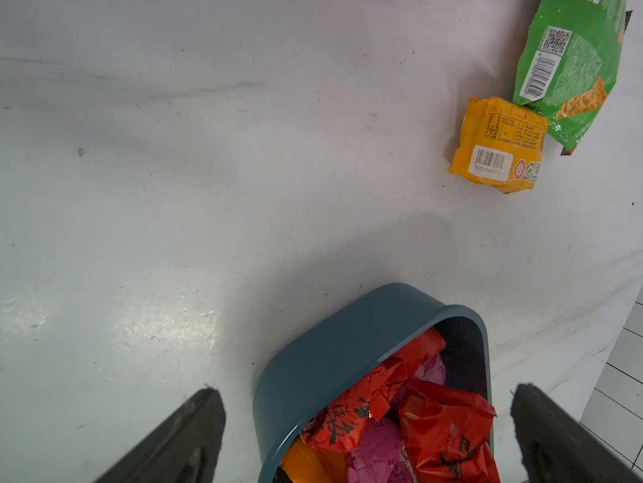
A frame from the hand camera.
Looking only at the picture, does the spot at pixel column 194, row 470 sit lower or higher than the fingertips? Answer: Lower
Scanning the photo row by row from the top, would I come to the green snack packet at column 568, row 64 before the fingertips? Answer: Yes
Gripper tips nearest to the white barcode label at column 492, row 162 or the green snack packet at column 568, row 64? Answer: The white barcode label
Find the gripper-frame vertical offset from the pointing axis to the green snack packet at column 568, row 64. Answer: Up 8.2 cm
